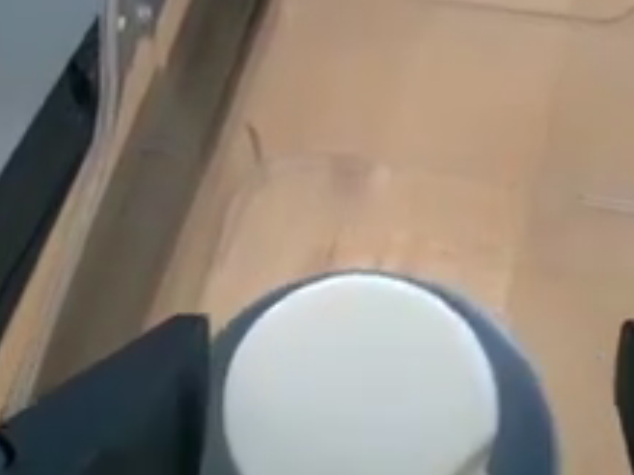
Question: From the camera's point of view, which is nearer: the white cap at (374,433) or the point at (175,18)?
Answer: The white cap at (374,433).

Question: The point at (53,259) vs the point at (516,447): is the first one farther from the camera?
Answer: Yes.

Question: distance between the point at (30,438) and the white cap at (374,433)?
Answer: Roughly 3.3 cm.

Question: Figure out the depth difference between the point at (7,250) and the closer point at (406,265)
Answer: Roughly 39.9 cm.

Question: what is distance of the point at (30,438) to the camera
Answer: Roughly 7.4 cm.

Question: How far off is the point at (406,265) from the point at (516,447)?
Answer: Roughly 17.3 cm.

